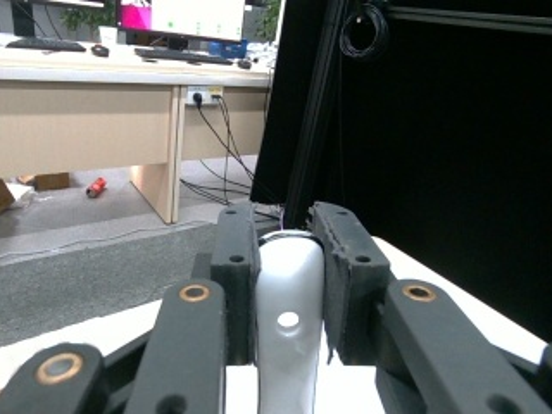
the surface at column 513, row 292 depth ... 3.8 ft
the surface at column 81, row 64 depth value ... 4.2 ft
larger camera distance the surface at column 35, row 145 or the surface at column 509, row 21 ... the surface at column 35, row 145
